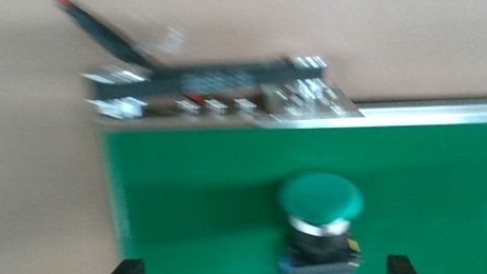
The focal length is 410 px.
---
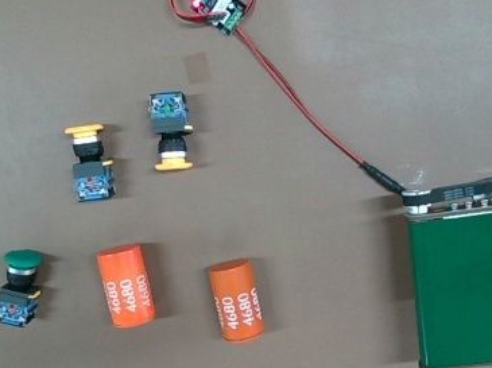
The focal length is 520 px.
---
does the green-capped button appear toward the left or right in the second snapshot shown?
Left.
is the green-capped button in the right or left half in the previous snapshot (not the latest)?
Right.
